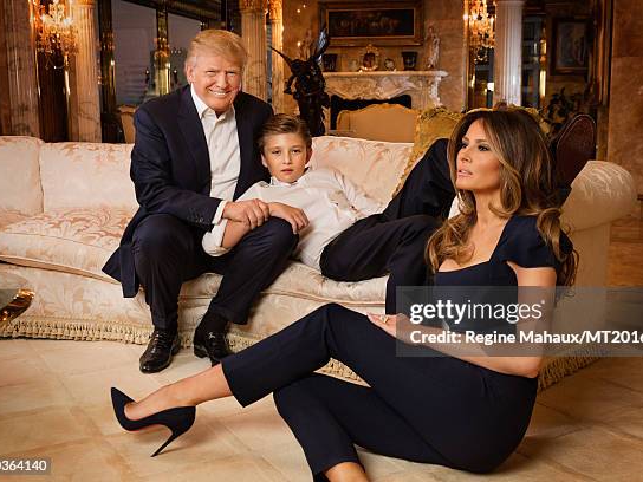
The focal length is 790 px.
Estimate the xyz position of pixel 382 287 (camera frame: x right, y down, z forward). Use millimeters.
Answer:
(208, 159, 2699)

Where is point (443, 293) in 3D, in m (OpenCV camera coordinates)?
(0.30, 0.13, 1.91)

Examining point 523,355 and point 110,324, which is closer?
point 523,355

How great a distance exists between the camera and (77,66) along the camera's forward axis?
29.3 feet

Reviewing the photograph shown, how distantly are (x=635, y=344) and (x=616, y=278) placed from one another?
53.3 inches

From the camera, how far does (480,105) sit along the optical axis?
12.8m

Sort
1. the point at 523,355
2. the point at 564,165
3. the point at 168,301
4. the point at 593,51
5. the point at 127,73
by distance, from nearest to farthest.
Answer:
the point at 523,355
the point at 564,165
the point at 168,301
the point at 593,51
the point at 127,73

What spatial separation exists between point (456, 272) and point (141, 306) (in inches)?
66.7

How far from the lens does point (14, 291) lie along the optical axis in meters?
2.14

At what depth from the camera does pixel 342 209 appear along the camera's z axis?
9.57ft

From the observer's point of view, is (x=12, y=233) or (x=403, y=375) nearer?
(x=403, y=375)

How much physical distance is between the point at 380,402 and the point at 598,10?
8.32 m

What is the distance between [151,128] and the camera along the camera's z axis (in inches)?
120

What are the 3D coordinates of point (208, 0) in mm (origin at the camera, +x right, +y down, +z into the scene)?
(-1767, -3766, 12405)

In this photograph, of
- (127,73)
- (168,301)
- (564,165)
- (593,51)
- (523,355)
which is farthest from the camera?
(127,73)

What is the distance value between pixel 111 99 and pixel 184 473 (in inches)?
379

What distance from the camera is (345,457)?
176 cm

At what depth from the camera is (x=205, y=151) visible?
3078 millimetres

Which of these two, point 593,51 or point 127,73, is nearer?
point 593,51

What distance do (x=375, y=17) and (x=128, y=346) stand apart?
9570 mm

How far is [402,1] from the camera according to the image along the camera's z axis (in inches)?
462

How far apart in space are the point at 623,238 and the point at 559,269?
15.3ft

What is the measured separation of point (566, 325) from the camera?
2.90m
